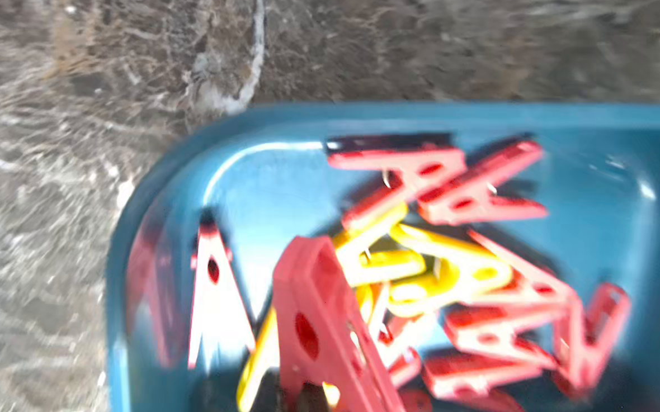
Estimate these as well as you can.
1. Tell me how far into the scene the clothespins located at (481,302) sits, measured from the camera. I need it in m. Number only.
0.191
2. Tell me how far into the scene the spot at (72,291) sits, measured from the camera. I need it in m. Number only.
0.158
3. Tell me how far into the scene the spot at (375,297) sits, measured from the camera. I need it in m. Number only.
0.174
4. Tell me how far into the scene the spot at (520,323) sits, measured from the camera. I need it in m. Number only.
0.193
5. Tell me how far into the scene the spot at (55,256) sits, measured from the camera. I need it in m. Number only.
0.153
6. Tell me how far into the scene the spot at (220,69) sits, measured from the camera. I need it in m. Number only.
0.147
